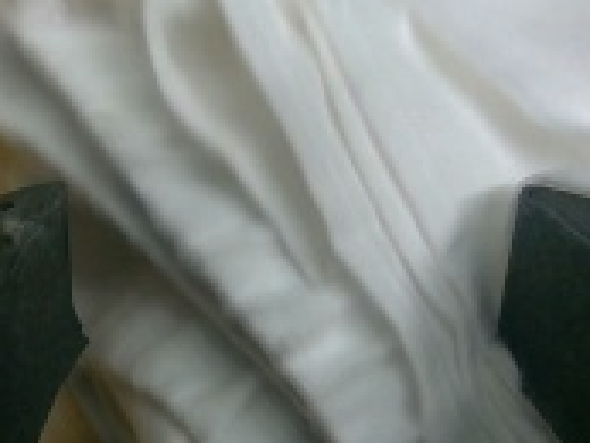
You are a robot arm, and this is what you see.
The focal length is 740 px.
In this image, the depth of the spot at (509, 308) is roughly 9.8 centimeters.
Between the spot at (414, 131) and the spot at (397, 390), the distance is 3.5 centimeters.
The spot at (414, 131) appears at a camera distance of 10.2 centimeters.
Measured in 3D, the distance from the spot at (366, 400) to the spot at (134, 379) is 2.9 centimeters.
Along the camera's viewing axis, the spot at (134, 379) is 9.3 centimeters out.
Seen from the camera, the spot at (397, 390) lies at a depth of 9.1 centimeters.
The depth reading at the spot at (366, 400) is 8.9 centimeters.
